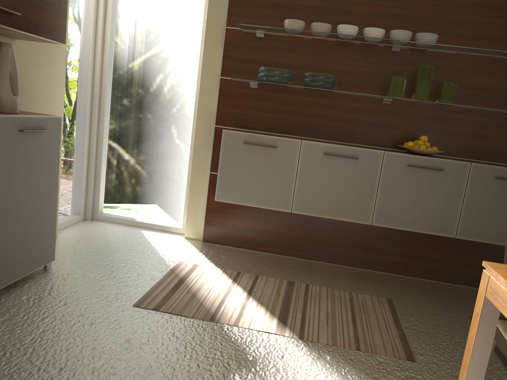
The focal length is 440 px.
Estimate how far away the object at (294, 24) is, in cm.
339.0
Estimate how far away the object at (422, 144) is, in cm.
334.4
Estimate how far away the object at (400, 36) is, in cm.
328.8
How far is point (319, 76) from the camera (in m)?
3.378
